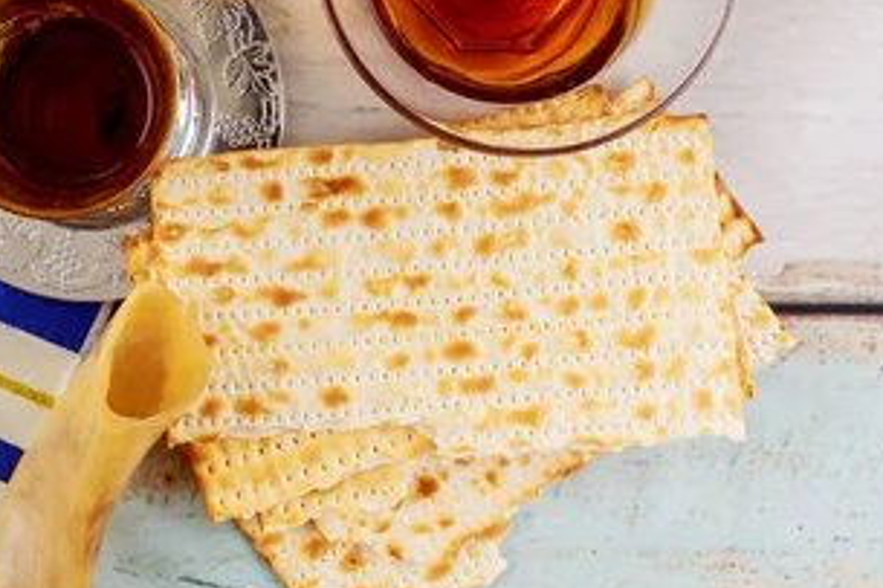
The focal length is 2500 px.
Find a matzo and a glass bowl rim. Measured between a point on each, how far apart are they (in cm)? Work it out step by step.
Matzo: at (458, 294), depth ≈ 75.2 cm
Glass bowl rim: at (438, 126), depth ≈ 70.4 cm
Difference in the image plane ≈ 5.1 cm
Depth difference = 75.2 − 70.4 = 4.8 cm
Total distance = √(difference in the image plane² + depth difference²) = √(5.1² + 4.8²) = 7.0 cm
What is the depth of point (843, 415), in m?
0.781
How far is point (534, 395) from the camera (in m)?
0.750
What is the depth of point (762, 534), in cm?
78.1
